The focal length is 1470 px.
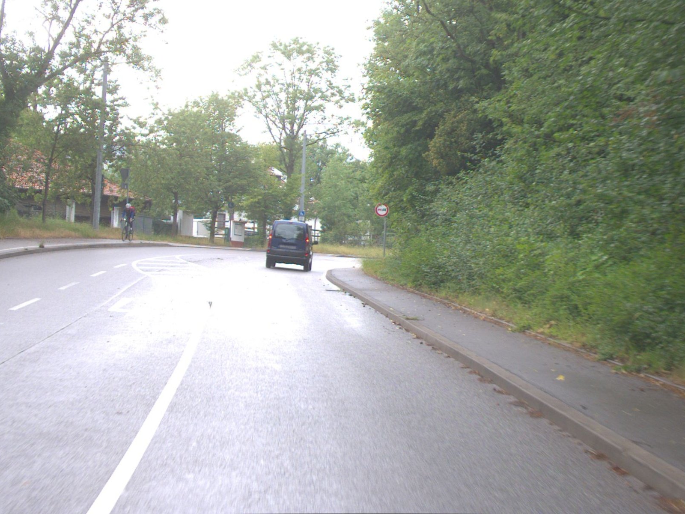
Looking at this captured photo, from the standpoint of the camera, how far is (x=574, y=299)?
19.7 m

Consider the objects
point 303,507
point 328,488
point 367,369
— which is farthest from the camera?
point 367,369

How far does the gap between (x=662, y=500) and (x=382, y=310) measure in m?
18.4

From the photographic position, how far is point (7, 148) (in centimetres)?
5509

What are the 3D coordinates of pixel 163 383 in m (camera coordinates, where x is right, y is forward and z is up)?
(-1.66, 13.66, -1.17)

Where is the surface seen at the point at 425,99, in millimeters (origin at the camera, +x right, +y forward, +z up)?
(2204, 38950, 4157)

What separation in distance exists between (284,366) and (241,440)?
16.2ft

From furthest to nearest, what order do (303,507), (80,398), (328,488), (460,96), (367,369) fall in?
(460,96) → (367,369) → (80,398) → (328,488) → (303,507)

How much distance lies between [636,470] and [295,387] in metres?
5.18

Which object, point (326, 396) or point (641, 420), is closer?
point (641, 420)

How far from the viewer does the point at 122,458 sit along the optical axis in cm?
947

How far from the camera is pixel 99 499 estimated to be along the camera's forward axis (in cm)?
806

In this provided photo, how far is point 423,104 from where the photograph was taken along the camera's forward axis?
38959 millimetres

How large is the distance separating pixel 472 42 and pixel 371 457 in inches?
1059

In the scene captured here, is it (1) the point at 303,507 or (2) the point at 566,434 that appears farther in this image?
(2) the point at 566,434

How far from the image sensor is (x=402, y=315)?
25115 millimetres

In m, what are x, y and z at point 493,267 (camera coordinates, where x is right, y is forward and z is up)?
(2.76, 26.81, -0.18)

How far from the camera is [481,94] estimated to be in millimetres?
36351

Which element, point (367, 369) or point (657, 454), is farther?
point (367, 369)

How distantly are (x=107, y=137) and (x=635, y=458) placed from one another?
57.9m

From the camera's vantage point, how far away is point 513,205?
92.6 feet

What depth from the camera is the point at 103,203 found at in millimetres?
74363

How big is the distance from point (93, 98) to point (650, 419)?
57.8 metres
